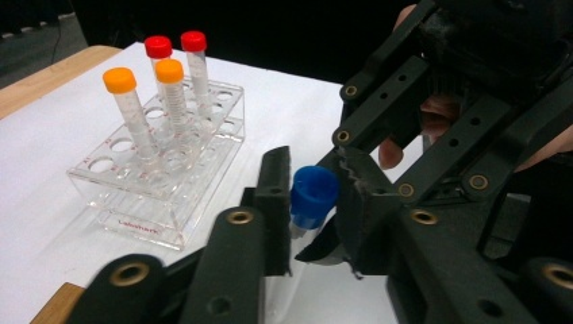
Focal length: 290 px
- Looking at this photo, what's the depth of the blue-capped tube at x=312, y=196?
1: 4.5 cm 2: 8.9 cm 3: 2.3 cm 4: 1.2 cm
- 2
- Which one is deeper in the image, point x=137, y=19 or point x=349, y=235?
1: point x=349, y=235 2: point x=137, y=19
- 2
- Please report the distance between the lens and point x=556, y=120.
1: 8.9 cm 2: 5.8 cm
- 1
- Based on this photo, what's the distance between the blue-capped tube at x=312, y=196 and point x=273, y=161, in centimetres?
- 1.7 cm
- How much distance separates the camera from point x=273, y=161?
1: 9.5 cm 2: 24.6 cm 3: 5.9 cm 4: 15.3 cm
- 1
